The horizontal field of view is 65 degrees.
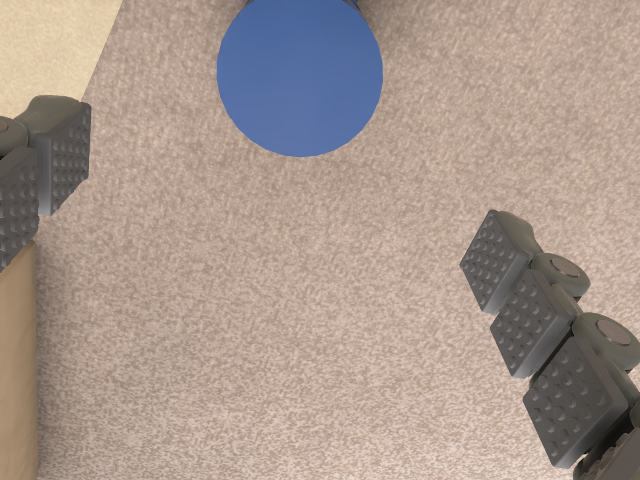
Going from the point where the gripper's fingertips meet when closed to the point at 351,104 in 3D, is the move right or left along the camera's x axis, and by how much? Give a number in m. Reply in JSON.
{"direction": "right", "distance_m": 0.021}

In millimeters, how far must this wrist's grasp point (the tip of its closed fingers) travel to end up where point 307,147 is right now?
84

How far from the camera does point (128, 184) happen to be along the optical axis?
0.33 m

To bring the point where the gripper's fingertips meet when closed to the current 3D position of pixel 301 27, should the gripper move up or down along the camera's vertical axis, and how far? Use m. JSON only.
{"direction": "up", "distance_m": 0.071}

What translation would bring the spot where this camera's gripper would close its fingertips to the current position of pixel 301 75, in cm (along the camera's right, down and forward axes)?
(0.0, -5.5, 6.1)

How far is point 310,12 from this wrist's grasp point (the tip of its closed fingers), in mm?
89

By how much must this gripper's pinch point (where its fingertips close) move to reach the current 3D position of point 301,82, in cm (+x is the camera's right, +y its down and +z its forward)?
(0.0, -5.2, 6.3)

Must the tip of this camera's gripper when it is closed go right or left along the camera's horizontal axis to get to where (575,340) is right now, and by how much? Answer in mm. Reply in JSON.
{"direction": "right", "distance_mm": 62}

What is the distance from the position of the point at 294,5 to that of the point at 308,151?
0.06 m

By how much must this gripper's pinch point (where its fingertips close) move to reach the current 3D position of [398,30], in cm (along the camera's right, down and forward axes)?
(5.1, -10.2, 12.9)

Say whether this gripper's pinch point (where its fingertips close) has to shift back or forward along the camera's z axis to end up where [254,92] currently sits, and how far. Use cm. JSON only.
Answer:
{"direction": "forward", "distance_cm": 6.5}

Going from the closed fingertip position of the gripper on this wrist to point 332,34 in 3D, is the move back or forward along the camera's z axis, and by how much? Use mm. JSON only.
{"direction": "forward", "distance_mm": 53}

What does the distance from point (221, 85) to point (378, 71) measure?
0.07 metres

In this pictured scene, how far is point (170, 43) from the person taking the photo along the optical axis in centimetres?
28.0

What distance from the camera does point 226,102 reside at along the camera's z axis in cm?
21.6

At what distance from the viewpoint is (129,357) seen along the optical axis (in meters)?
0.41

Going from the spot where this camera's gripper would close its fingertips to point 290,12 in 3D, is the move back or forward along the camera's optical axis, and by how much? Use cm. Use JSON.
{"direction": "forward", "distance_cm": 4.8}

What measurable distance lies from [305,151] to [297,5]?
0.06 m

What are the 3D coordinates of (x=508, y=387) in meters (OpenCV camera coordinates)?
(0.165, 0.129, 0.438)

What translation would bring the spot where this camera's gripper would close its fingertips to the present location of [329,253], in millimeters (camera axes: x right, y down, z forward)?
(14, 24, 210)
